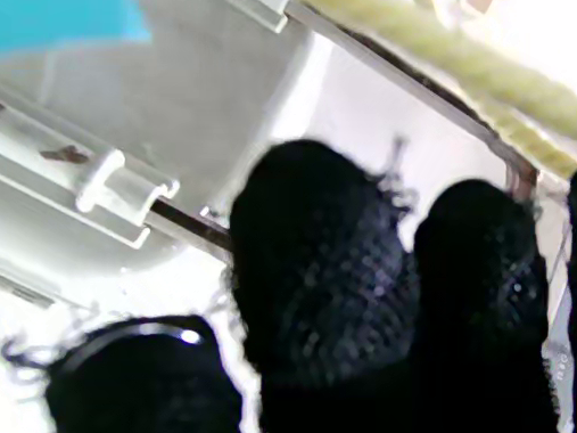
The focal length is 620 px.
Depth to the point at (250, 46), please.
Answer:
29.3 cm
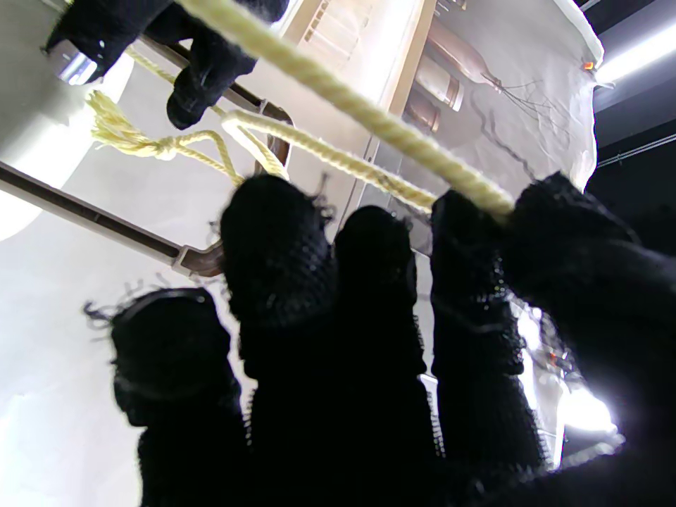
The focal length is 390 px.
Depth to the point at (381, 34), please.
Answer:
67.5 cm
